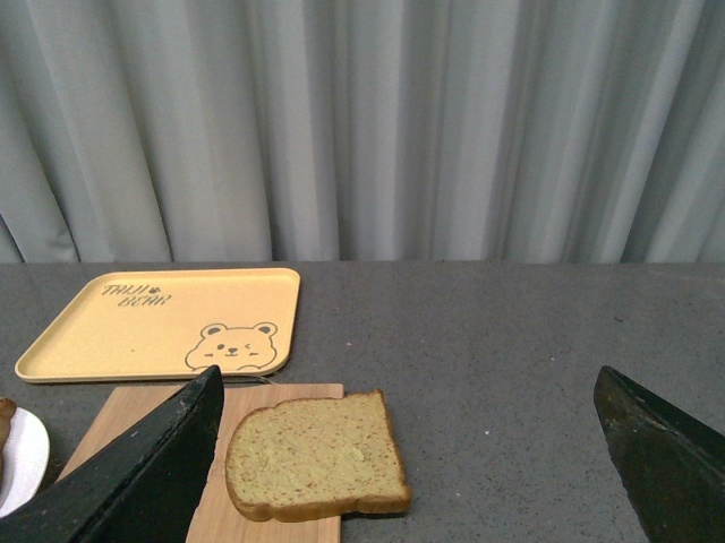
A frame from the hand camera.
Depth order question: does the wooden board at 121,416 come after the surface at 517,43 going away from the camera? Yes or no?
=> No
For this image, determine the depth of the surface at 449,518.
=> Approx. 36.3 centimeters
For this image, determine the depth of the surface at 666,379.
=> Approx. 49.7 centimeters
Give me the range from the camera to the surface at 684,94.
=> Approx. 62.3 centimeters
Along the viewing direction, how far away is the surface at 197,339?
=> Approx. 56.1 centimeters
Depth to the surface at 48,391, please.
=> Approx. 49.1 centimeters
